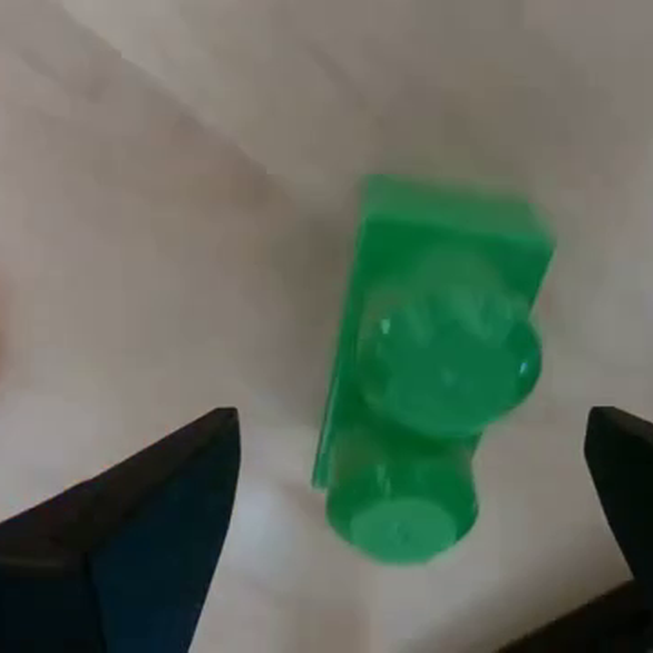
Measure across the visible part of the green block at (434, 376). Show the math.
Physical span ≈ 3.4 cm
Endpoints: (333, 358), (530, 393)
Span in the image = √((530 - 333)² + (393 - 358)²) = 200 px
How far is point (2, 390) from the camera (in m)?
0.142
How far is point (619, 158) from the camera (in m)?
0.103
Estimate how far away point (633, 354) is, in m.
0.126
